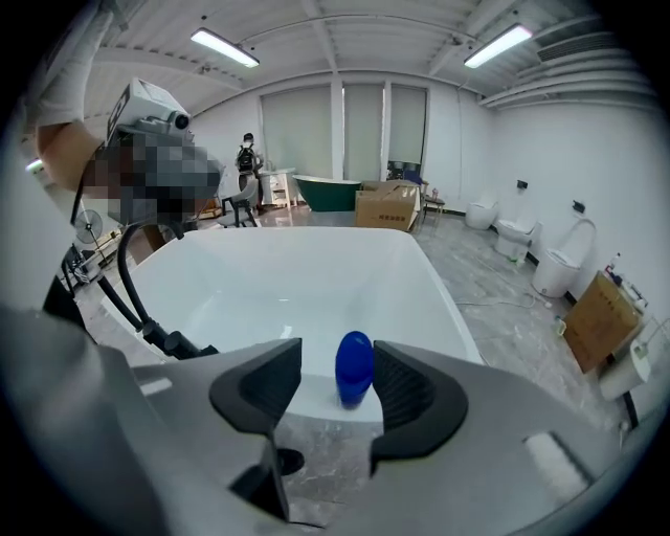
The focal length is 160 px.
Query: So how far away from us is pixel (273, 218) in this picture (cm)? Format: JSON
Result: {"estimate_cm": 283}
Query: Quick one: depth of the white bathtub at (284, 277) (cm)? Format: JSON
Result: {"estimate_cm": 92}
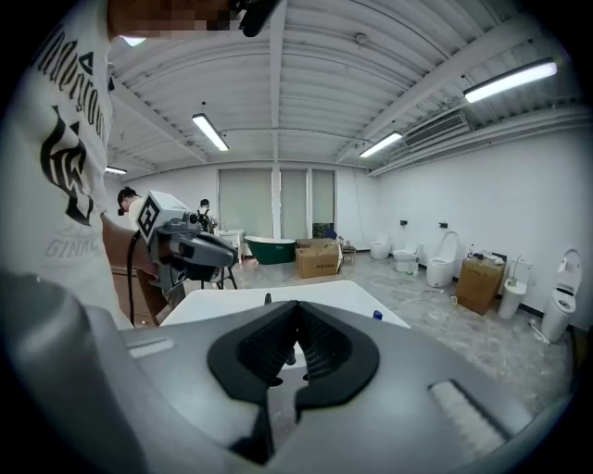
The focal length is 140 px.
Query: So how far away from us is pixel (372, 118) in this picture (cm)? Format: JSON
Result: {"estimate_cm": 190}
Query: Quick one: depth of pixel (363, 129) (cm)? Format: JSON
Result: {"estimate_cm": 225}
